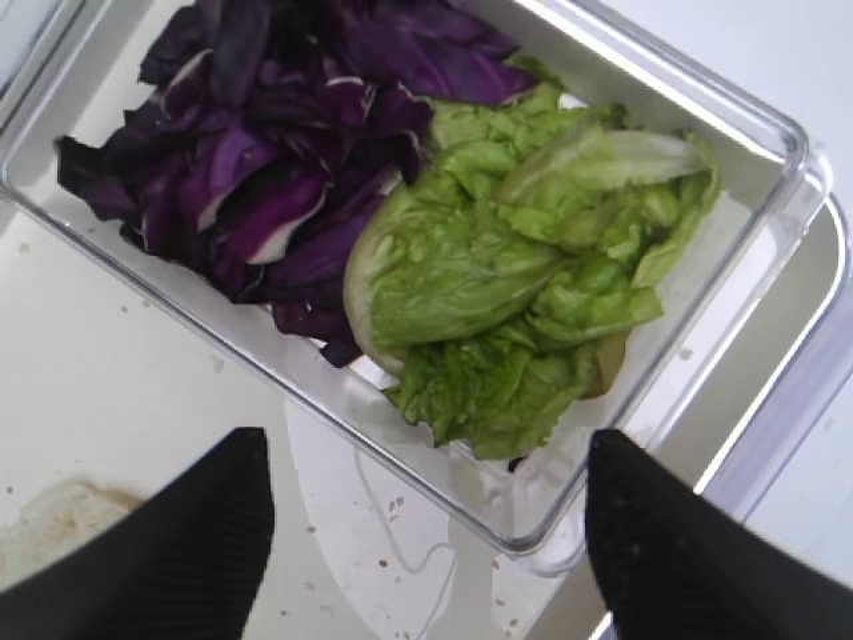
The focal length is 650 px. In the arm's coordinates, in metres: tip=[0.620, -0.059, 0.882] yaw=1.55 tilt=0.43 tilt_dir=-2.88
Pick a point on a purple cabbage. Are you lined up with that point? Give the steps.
Purple cabbage: pixel (267, 148)
Spot straight below the gripper: (460, 416)
Offset right in the image ≈ -0.063 m
Offset up in the image ≈ 0.085 m
Image right, in the arm's axes = (cos(yaw), sin(yaw)) = (cos(1.55), sin(1.55)) = (0.021, 1.000)
Image up, in the arm's axes = (-sin(yaw), cos(yaw)) = (-1.000, 0.021)
Move = offset right * image right + offset up * image up = -0.063 * (0.021, 1.000) + 0.085 * (-1.000, 0.021) = (-0.086, -0.061) m
Target = tip + move = (0.620, -0.059) + (-0.086, -0.061) = (0.534, -0.120) m
Length of the move = sqrt((-0.086)^2 + (-0.061)^2) = 0.105 m
Lined up (within 0.02 m)? 0.105 >= 0.02, so no
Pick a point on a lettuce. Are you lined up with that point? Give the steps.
Lettuce: pixel (513, 275)
Spot straight below the gripper: (460, 416)
Offset right in the image ≈ 0.016 m
Offset up in the image ≈ 0.043 m
Image right, in the arm's axes = (cos(yaw), sin(yaw)) = (cos(1.55), sin(1.55)) = (0.021, 1.000)
Image up, in the arm's axes = (-sin(yaw), cos(yaw)) = (-1.000, 0.021)
Move = offset right * image right + offset up * image up = 0.016 * (0.021, 1.000) + 0.043 * (-1.000, 0.021) = (-0.043, 0.017) m
Target = tip + move = (0.620, -0.059) + (-0.043, 0.017) = (0.577, -0.042) m
Length of the move = sqrt((-0.043)^2 + 0.017^2) = 0.046 m
Lined up (within 0.02 m)? 0.046 >= 0.02, so no
